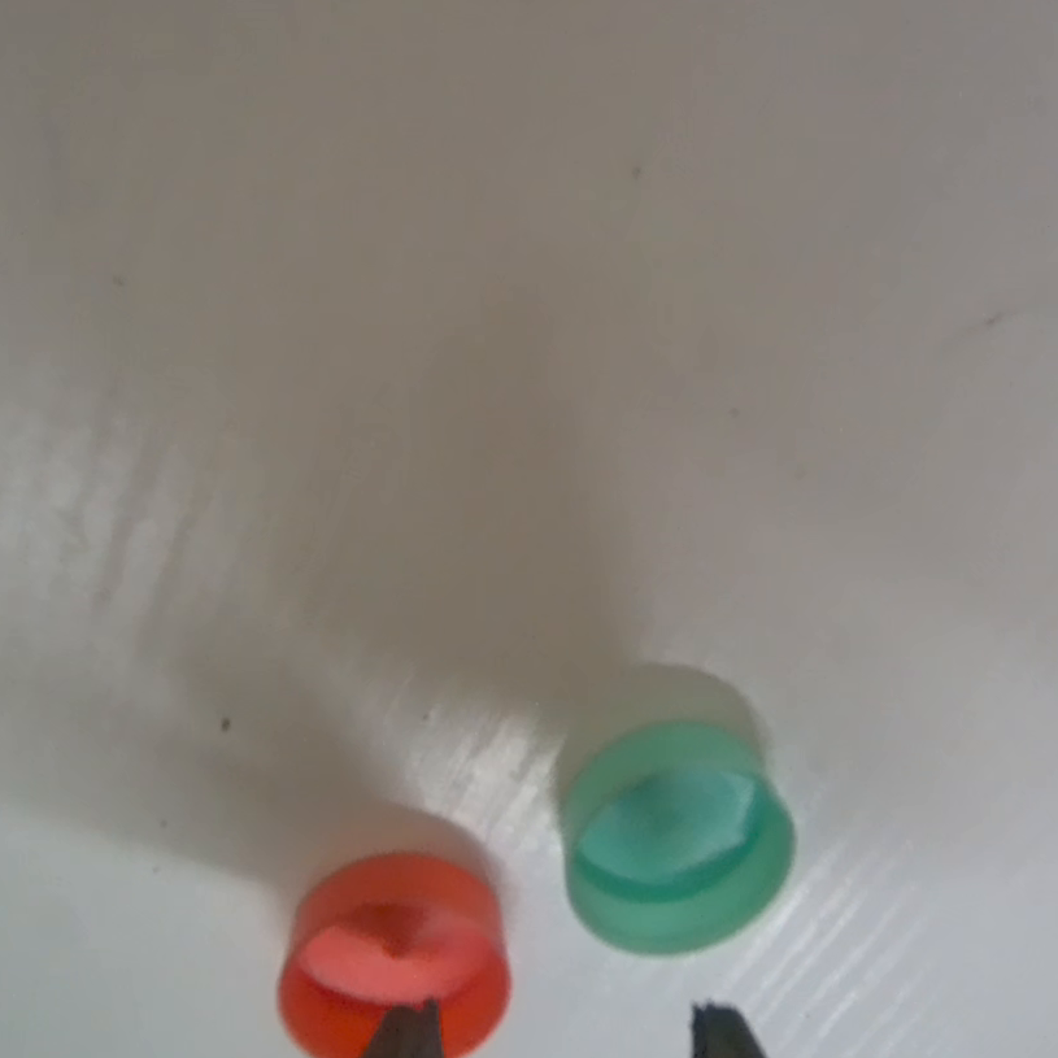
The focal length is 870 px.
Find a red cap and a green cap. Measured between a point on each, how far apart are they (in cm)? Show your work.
Red cap: at (400, 917), depth ≈ 9.9 cm
Green cap: at (676, 826), depth ≈ 10.2 cm
Offset in the image plane ≈ 3.3 cm
Depth offset = 10.2 - 9.9 = 0.3 cm
Distance = √(offset in the image plane² + depth offset²) = √(3.3² + 0.3²) = 3.3 cm
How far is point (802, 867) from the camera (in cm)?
11.1
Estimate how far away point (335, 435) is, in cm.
8.1
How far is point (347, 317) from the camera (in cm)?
7.6
